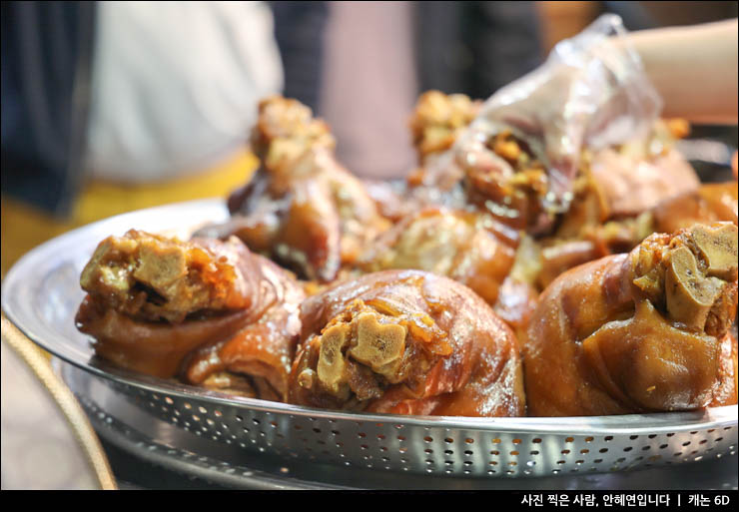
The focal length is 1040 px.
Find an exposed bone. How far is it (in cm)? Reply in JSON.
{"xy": [689, 289], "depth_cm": 53.9}
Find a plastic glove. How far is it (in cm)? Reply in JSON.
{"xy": [568, 108], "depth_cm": 81.8}
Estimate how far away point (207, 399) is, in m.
0.59
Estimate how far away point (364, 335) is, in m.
0.54
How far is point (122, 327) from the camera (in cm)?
62.3
